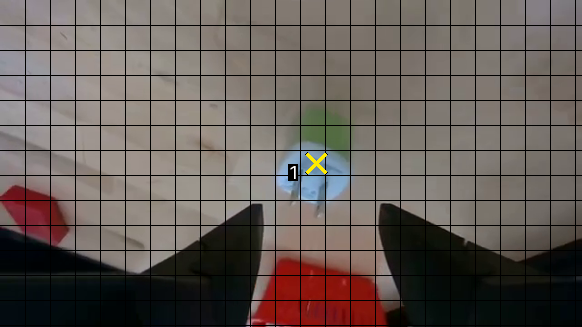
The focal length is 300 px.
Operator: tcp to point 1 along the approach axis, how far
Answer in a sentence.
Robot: Point 1 is 2.6 cm ahead.
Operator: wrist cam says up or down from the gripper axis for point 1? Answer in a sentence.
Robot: It's up.
